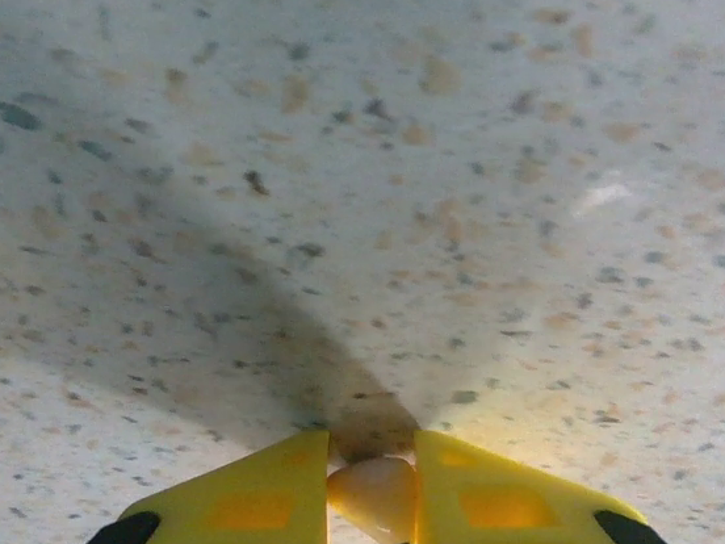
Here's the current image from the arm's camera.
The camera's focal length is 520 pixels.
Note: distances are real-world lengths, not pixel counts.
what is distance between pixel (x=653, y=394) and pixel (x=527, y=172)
About 4.6 centimeters

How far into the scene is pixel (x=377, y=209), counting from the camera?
About 6.6 centimeters

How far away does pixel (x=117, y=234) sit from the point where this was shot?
About 7.1 centimeters

